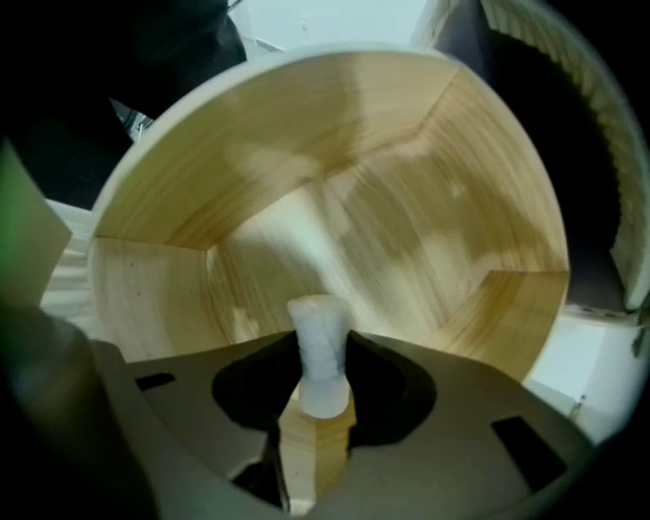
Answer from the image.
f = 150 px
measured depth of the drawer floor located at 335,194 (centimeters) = 13.3
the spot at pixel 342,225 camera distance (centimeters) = 13.1
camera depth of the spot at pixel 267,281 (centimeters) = 12.6
